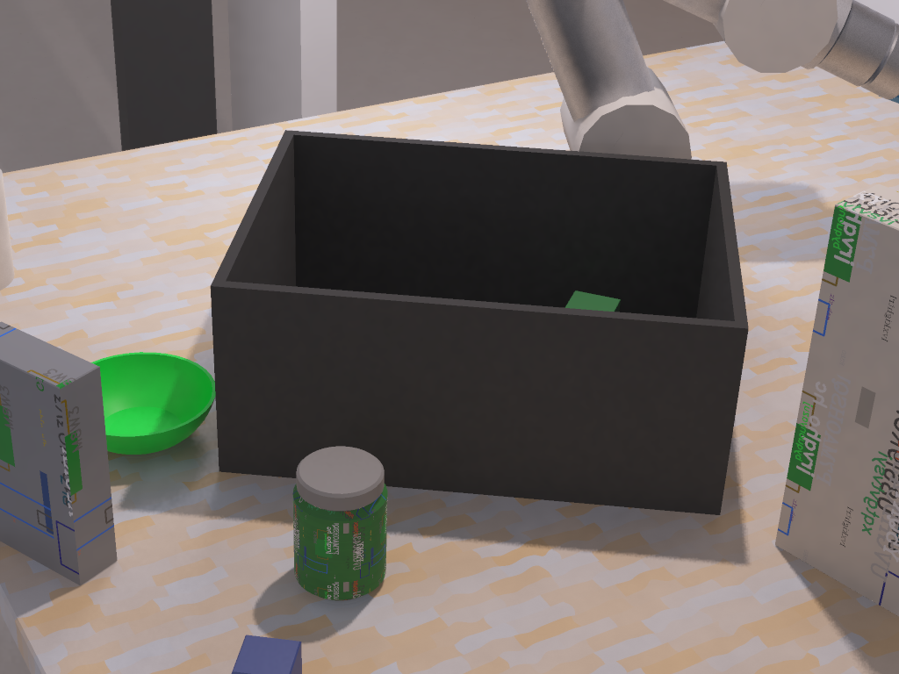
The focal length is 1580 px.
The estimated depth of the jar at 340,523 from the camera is 1.09 meters.
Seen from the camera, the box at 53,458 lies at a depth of 1.09 meters.
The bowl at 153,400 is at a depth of 1.34 meters.
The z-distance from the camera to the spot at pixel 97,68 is 3.90 meters.
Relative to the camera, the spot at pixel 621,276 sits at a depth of 1.47 meters.
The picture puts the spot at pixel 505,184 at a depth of 1.43 meters.
